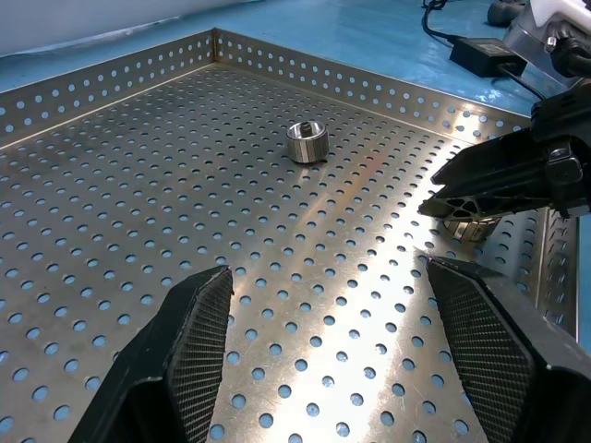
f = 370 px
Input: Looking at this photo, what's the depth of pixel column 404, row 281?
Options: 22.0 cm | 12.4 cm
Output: 22.0 cm
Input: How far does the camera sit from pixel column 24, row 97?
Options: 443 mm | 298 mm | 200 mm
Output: 298 mm
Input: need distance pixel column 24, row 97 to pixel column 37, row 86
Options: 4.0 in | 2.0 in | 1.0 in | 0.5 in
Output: 0.5 in
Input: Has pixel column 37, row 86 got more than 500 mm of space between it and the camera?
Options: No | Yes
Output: No
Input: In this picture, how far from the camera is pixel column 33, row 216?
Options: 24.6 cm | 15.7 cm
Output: 24.6 cm
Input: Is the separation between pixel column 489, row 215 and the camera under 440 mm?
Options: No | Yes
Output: Yes
